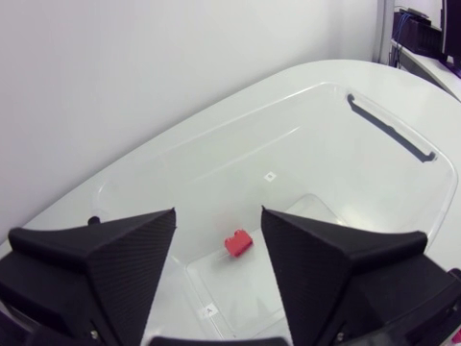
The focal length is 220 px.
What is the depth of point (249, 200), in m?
0.262
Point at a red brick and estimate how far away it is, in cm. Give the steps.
Pixel: (238, 243)
Opposite edges: (228, 251), (247, 234)
Size in the image = sqrt((247 - 228)^2 + (251 - 234)^2) = 25 px
Actual size: about 3.1 cm
Depth = focal length * actual size / size in the image = 220 * 3.1 / 25 = 27.3 cm
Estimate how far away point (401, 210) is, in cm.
25.5
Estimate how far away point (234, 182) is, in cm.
22.9
